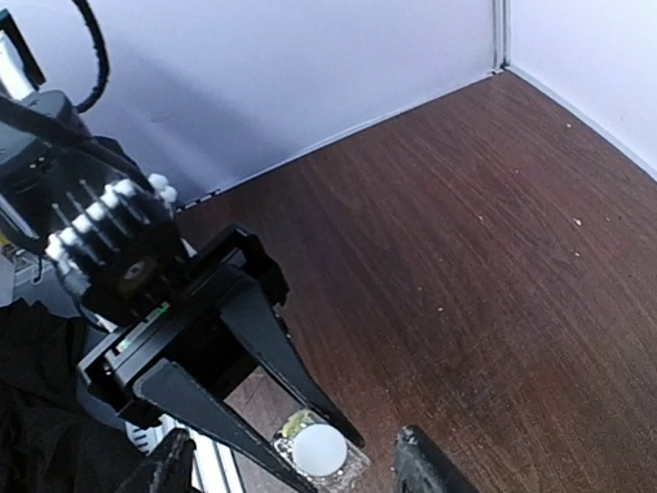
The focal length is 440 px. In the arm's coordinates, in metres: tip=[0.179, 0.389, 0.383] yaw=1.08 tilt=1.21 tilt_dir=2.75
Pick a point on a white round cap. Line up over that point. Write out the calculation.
White round cap: at (320, 445)
Where the gripper would land: (335, 484)
Error right in the picture ≈ -0.003 m
Error up in the picture ≈ 0.013 m
Picture right, in the arm's axes = (cos(yaw), sin(yaw)) = (cos(1.08), sin(1.08)) = (0.471, 0.882)
Picture up, in the arm's axes = (-sin(yaw), cos(yaw)) = (-0.882, 0.471)
Move = error right * picture right + error up * picture up = -0.003 * (0.471, 0.882) + 0.013 * (-0.882, 0.471) = (-0.013, 0.003) m
New position = tip + move = (0.179, 0.389) + (-0.013, 0.003) = (0.166, 0.392) m
Length of the move = sqrt((-0.013)^2 + 0.003^2) = 0.013 m
Already lined up (within 0.02 m)? 0.013 < 0.02, so yes
